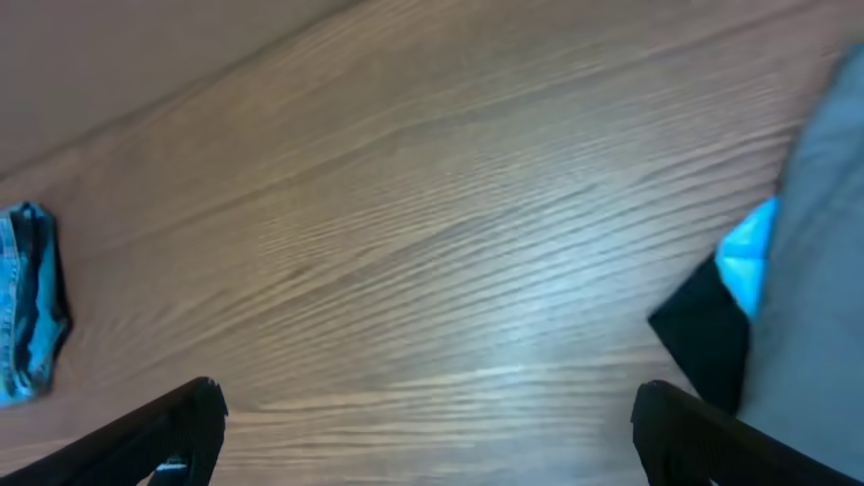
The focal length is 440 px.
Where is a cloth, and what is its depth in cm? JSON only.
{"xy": [34, 319], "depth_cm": 52.3}
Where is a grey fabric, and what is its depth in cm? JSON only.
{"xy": [802, 404], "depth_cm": 22.8}
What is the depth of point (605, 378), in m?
0.308
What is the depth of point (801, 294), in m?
0.245
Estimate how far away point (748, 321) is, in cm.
26.7
